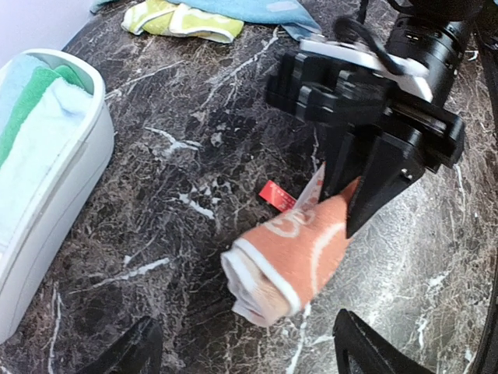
**Would a robot that picked up the towel @ (158, 17) and carried it to the white tub @ (70, 182) need to move it farther from the camera or closer to the camera? Return JSON.**
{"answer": "closer"}

**Is the red tag to the right of the towel @ (158, 17) or to the left of it, in the image? Return JSON.**
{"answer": "right"}

**Left or right: which way does the white tub @ (70, 182) travel to reach the towel @ (158, 17) in this shot? Return JSON.**
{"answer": "right"}

**As seen in the frame, should the white tub @ (70, 182) be carried up or down to reach the towel @ (158, 17)? Return JSON.**
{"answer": "up"}

**Image-space vertical direction needed to move the towel @ (158, 17) onto the red tag: up or down? Return JSON.**
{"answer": "down"}

